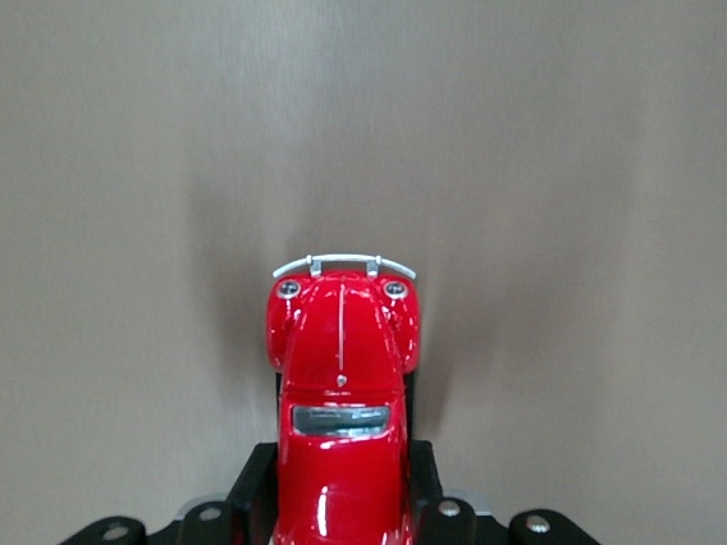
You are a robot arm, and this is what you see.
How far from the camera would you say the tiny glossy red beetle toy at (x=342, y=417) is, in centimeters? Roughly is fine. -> About 13 cm from the camera.
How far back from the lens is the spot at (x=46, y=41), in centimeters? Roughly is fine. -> Its depth is about 15 cm.
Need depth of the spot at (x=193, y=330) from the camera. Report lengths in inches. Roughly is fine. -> Around 6 in.
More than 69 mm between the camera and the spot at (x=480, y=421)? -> yes
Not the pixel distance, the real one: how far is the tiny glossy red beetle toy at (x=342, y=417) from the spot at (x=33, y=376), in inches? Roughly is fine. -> Straight line: 4 in.
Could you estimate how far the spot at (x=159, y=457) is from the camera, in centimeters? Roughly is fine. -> Approximately 17 cm.
